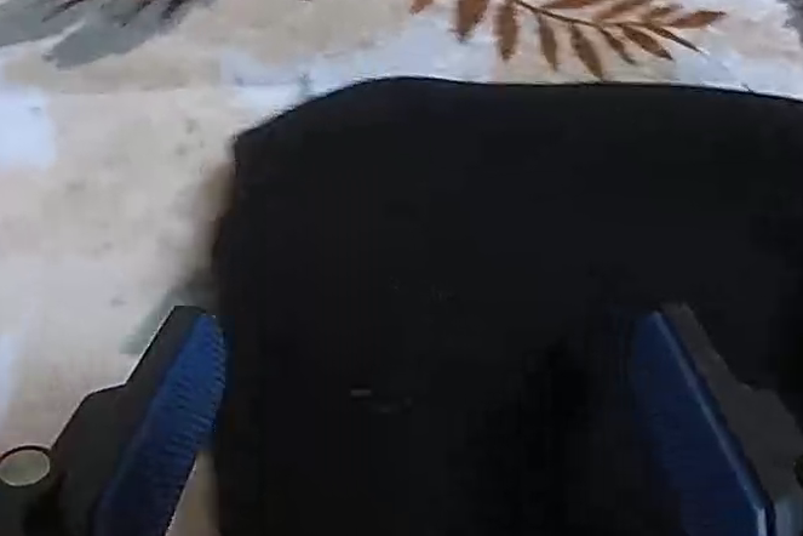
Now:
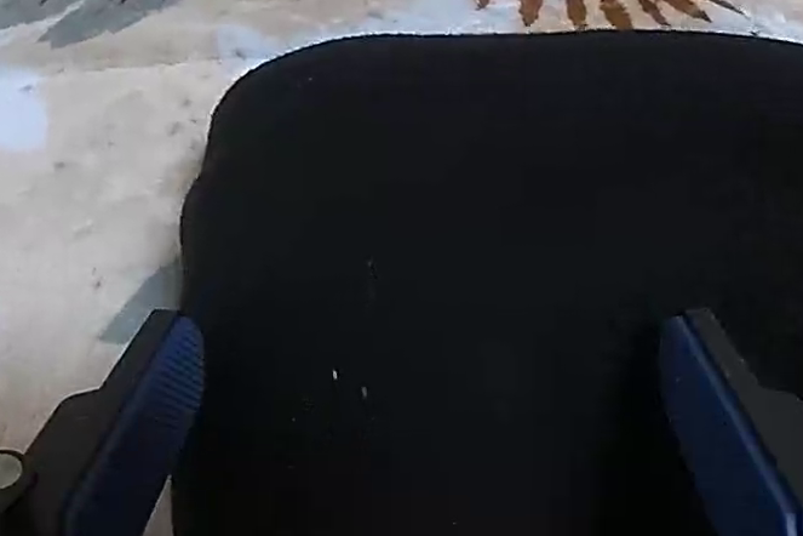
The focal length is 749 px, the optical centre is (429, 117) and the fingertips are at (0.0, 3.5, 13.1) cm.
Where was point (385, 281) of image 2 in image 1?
[409, 302]
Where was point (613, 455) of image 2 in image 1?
[607, 449]
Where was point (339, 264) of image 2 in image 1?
[368, 288]
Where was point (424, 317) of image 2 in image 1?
[444, 333]
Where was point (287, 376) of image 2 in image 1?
[310, 383]
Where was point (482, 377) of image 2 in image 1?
[495, 385]
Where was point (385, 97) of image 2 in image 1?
[400, 137]
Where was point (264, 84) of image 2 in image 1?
[288, 124]
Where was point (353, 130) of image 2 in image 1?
[372, 166]
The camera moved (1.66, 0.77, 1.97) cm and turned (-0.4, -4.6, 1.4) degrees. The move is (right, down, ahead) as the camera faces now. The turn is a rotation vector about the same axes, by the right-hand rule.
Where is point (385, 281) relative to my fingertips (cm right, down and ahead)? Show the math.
Match in image 1: (409, 302)
Lens distortion: small
With the camera's turn undone = (409, 302) rotated by (0.4, 4.6, -1.4) degrees = (474, 296)
Shift in x = 474 - 385 = 89 px
Pixels from centre = 474 - 429 = 45 px
Depth = (focal length × move right - pixels from centre × move ahead) / shift = (749 × 1.66 - 45 × 1.97) / 89 = (1243.34 - 88.65) / 89 = 1154.69 / 89 = 13.0 cm
Right of the camera = (x - centre x) × depth / focal length = (385 - 429) × 13.0 / 749 = -0.8 cm
Down from the camera = (y - centre y) × depth / focal length = (281 - 117) × 13.0 / 749 = 2.8 cm
From the fingertips = (right, down, depth) - fingertips = (-0.8, 2.8, 13.0) - (0.0, 3.5, 13.1) = (-0.8, -0.7, -0.1) cm
Between the fingers? yes
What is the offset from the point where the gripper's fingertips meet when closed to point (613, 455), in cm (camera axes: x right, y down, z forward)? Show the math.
Match in image 1: (607, 449)
Lens distortion: large, but it mostly cancels out here
With the camera's turn undone = (607, 449) rotated by (0.4, 4.6, -1.4) degrees = (679, 445)
Shift in x = 679 - 613 = 66 px
Pixels from centre = 679 - 429 = 250 px
Depth = (focal length × move right - pixels from centre × move ahead) / shift = (749 × 1.66 - 250 × 1.97) / 66 = (1243.34 - 492.5) / 66 = 750.84 / 66 = 11.4 cm
Right of the camera ≈ 3.1 cm
Down from the camera ≈ 5.6 cm
From the fingertips = (right, down, depth) - fingertips = (3.1, 5.6, 11.4) - (0.0, 3.5, 13.1) = (3.1, 2.1, -1.7) cm
Between the fingers? maybe
